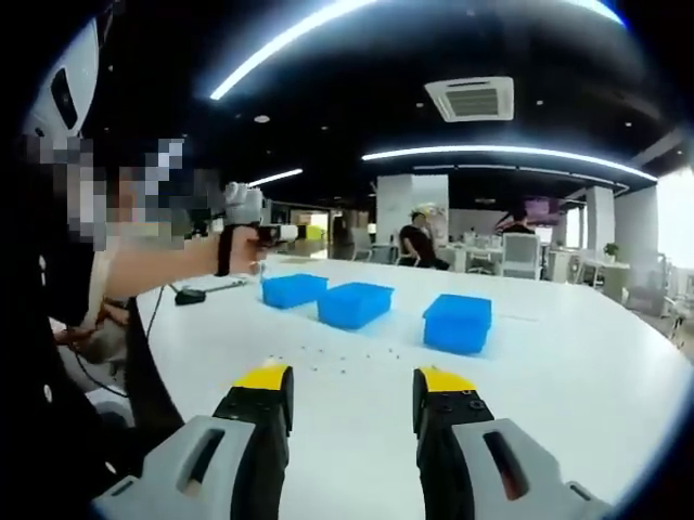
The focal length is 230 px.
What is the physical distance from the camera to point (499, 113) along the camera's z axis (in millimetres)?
1700

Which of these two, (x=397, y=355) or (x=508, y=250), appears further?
(x=508, y=250)

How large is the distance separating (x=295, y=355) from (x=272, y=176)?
4.638 meters

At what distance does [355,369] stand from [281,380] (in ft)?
0.772

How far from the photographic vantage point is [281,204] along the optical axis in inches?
180.57

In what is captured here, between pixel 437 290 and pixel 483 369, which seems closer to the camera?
pixel 483 369

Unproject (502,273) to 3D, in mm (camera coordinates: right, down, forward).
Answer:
(1604, 115, 2062)

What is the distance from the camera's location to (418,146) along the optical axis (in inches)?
125.79

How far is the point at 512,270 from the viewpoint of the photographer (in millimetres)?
1994

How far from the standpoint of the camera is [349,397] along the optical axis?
0.784 ft

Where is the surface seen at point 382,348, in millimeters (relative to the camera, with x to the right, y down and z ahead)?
(52, 144, 366)

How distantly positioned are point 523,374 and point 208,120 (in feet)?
12.173

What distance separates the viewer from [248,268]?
1.180 feet

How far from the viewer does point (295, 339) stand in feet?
1.260

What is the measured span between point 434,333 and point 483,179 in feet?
15.889

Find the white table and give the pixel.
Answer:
(586, 369)

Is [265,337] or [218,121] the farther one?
[218,121]

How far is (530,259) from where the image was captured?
186.4cm
